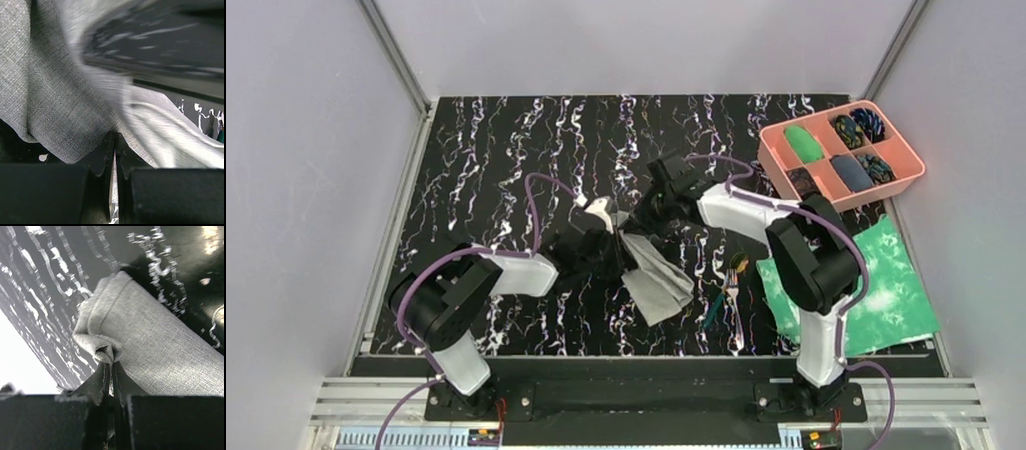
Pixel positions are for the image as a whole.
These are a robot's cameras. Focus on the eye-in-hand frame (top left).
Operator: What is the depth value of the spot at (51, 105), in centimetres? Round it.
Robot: 13
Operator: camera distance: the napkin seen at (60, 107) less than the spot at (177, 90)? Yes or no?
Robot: no
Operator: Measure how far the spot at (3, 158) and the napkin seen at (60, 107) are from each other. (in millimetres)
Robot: 47
